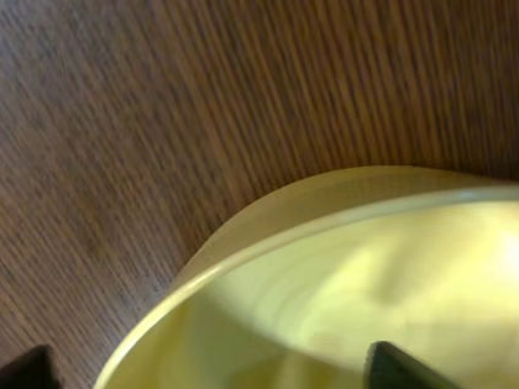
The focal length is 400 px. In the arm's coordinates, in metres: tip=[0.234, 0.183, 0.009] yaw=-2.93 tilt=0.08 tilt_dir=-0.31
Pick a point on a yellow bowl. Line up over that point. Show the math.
Yellow bowl: pixel (446, 263)
Where the gripper would land: (217, 321)
Offset right in the picture ~ 0.058 m
Offset up in the picture ~ 0.019 m
Picture right, in the arm's axes = (cos(yaw), sin(yaw)) = (cos(-2.93), sin(-2.93)) = (-0.978, -0.210)
Picture up, in the arm's axes = (-sin(yaw), cos(yaw)) = (0.210, -0.978)
Move = offset right * picture right + offset up * picture up = 0.058 * (-0.978, -0.210) + 0.019 * (0.210, -0.978) = (-0.053, -0.031) m
Goal = tip + move = (0.234, 0.183) + (-0.053, -0.031) = (0.181, 0.152) m
Distance to move = sqrt((-0.053)**2 + (-0.031)**2) = 0.061 m
Already lined up (within 0.02 m)? 0.061 >= 0.02, so no
